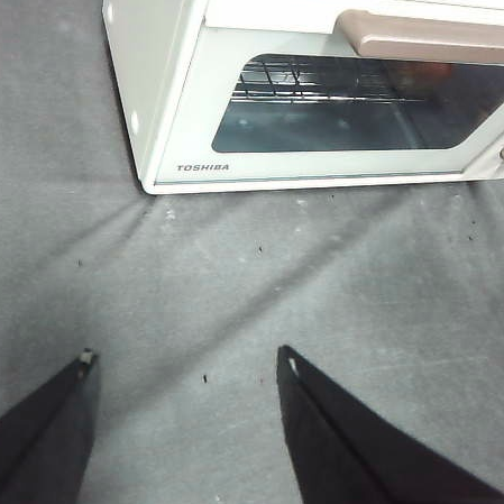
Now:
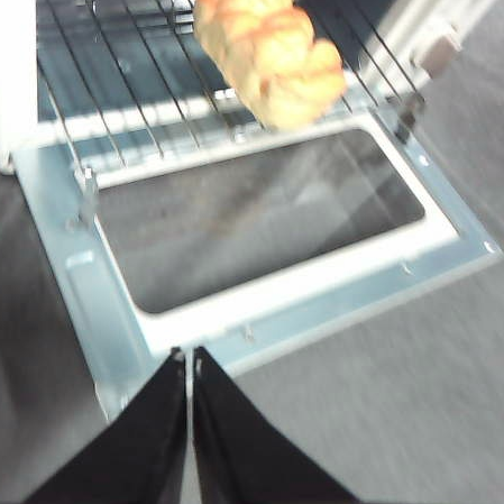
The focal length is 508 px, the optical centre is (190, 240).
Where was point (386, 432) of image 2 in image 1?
hidden
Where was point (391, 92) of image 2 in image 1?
[478, 178]
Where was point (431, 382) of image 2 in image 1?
[480, 440]
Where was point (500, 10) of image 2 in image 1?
out of view
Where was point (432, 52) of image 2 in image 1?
out of view
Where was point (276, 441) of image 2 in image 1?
on the gripper
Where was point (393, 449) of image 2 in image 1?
hidden
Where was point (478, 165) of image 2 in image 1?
out of view
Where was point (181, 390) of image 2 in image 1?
on the gripper
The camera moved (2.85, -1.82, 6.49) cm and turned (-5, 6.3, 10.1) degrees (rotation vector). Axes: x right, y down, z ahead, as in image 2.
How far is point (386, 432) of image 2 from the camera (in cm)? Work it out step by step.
Same point in image 1: hidden, so can't triangulate
Depth by eye ≈ 31.3 cm
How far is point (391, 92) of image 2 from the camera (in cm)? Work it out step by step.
Same point in image 1: (478, 178)
Lens distortion: small
Without the rotation = (478, 178) rotated by (5, -6.3, -10.1) degrees = (395, 94)
Disparity in x = 395 − 391 = 4 px, too small to triangulate
Depth by eye ≈ 44.7 cm
